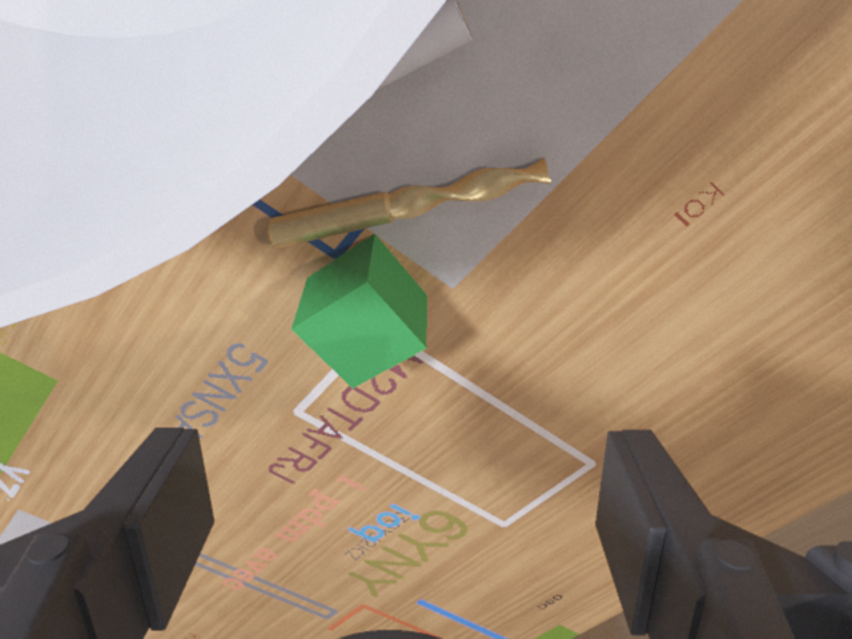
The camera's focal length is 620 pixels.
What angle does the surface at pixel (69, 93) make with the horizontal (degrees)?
80
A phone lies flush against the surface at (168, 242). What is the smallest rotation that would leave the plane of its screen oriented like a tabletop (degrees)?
0
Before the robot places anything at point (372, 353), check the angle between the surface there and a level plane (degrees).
0
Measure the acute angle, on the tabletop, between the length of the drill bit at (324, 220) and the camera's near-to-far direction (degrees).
75
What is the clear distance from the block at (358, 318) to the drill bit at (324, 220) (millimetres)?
5
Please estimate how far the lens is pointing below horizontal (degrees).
54
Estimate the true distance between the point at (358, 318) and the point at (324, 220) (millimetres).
29
